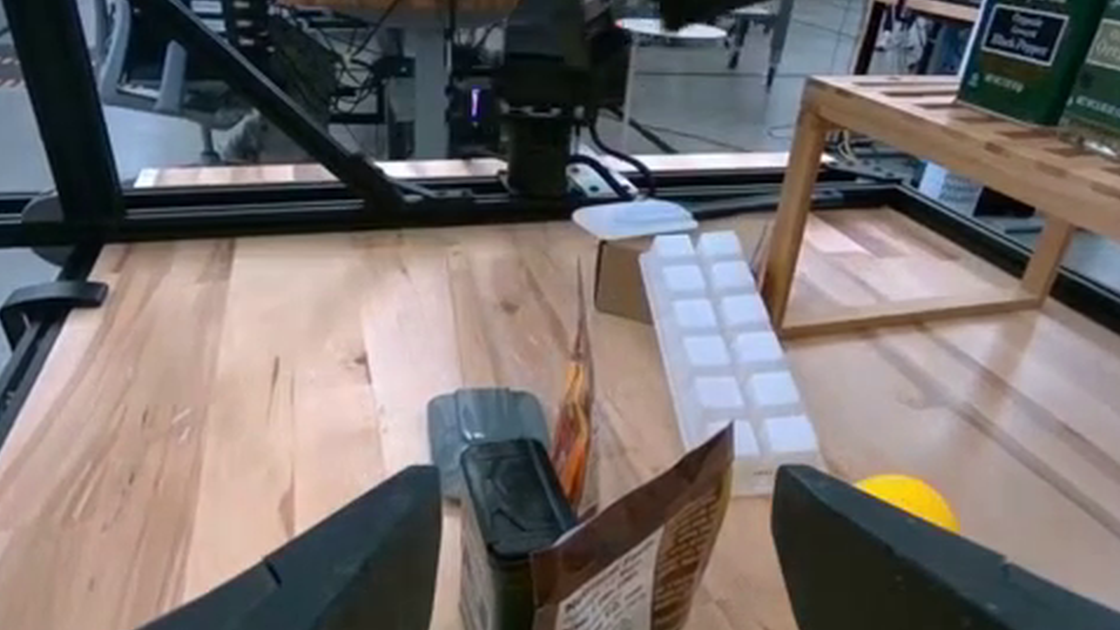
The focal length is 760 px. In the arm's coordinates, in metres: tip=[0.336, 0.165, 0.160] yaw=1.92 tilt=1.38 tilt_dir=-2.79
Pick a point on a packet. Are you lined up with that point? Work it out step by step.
Packet: at (618, 574)
Going straight down, the gripper lands: below the picture
Offset right in the picture ≈ 0.009 m
Offset up in the picture ≈ 0.057 m
Picture right, in the arm's axes = (cos(yaw), sin(yaw)) = (cos(1.92), sin(1.92)) = (-0.342, 0.940)
Picture up, in the arm's axes = (-sin(yaw), cos(yaw)) = (-0.940, -0.342)
Move = offset right * picture right + offset up * picture up = 0.009 * (-0.342, 0.940) + 0.057 * (-0.940, -0.342) = (-0.057, -0.011) m
New position = tip + move = (0.336, 0.165) + (-0.057, -0.011) = (0.279, 0.154) m
Length of the move = sqrt((-0.057)^2 + (-0.011)^2) = 0.058 m
Lined up (within 0.02 m)? 0.058 >= 0.02, so no
